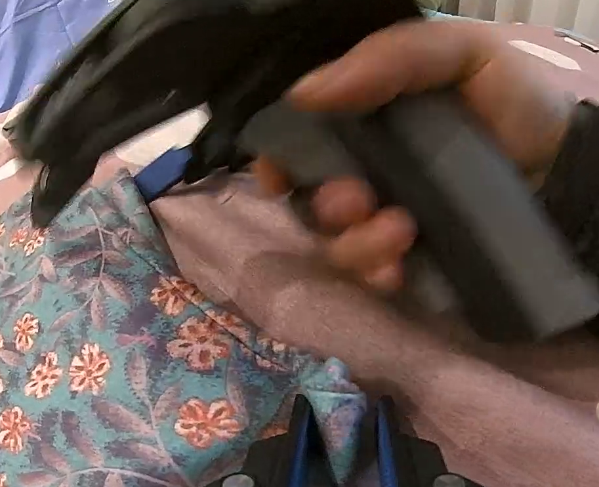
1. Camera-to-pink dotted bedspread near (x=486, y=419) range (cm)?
Roughly 10.3 centimeters from the viewpoint.
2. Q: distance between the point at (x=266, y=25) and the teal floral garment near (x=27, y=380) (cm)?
Just about 14.7 centimeters.
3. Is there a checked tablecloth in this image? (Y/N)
N.
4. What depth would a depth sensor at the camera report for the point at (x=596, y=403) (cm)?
Roughly 9.9 centimeters.
